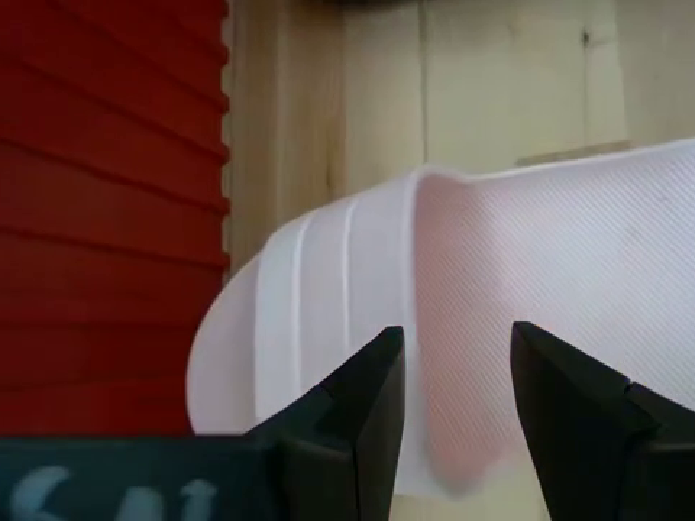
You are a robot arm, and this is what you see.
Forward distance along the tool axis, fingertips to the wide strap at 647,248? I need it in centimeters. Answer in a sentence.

In the gripper's forward direction, the gap from the tips to the wide strap at 647,248 measures 4.0 cm.

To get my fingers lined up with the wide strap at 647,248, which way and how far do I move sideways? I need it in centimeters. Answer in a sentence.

The lateral offset of the wide strap at 647,248 from the gripper fingertips is 6.0 cm to the right.

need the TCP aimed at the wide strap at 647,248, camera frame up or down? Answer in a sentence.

In the gripper's camera frame, the direction toward the wide strap at 647,248 is up.

